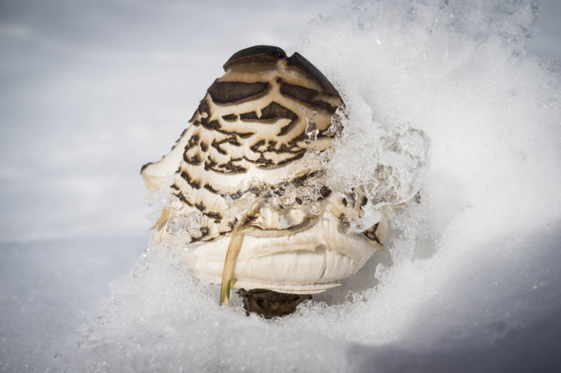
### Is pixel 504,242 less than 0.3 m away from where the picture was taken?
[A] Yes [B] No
A

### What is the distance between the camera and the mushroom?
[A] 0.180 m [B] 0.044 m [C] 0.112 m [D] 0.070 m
A

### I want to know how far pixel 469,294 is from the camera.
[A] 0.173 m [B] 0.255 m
A

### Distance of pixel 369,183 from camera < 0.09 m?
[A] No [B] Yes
A

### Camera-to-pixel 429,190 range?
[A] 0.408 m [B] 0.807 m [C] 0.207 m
C

